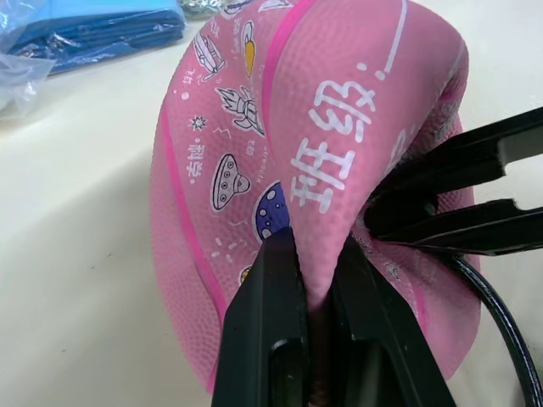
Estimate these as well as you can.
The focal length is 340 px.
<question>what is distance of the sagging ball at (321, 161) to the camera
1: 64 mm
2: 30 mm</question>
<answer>1: 64 mm</answer>
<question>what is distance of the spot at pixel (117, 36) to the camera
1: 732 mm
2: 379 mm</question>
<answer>2: 379 mm</answer>
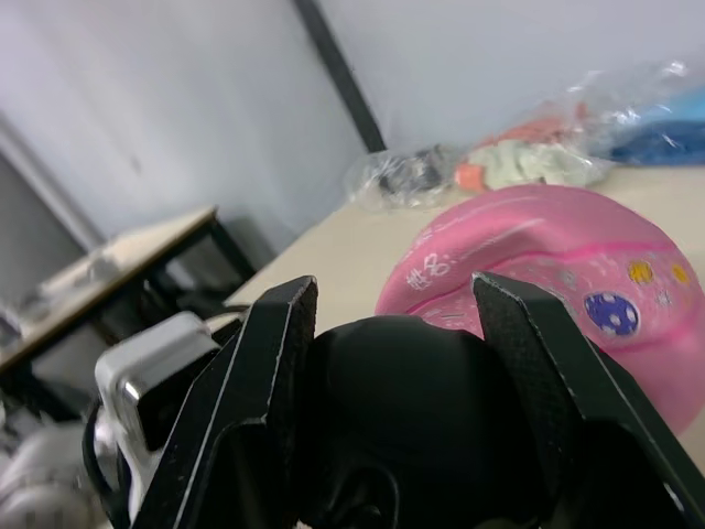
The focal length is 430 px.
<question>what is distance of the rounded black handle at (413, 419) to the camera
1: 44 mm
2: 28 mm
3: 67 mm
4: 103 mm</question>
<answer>3: 67 mm</answer>
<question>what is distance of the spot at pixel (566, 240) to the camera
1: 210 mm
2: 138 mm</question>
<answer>1: 210 mm</answer>
